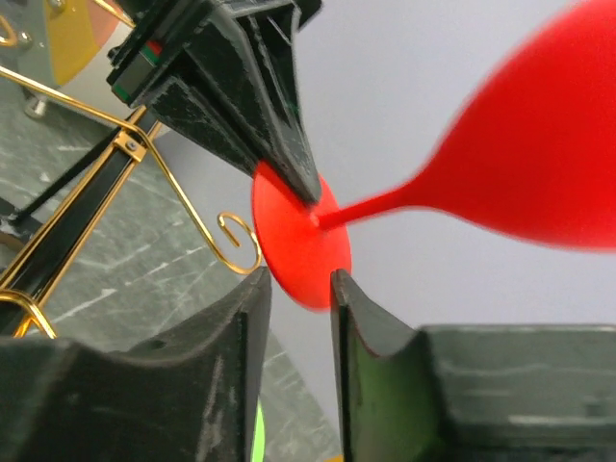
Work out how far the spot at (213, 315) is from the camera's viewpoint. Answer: 95 millimeters.
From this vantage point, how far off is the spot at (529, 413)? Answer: 30 millimeters.
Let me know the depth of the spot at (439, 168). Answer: 129 millimeters.
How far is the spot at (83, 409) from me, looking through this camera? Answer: 36 millimeters.
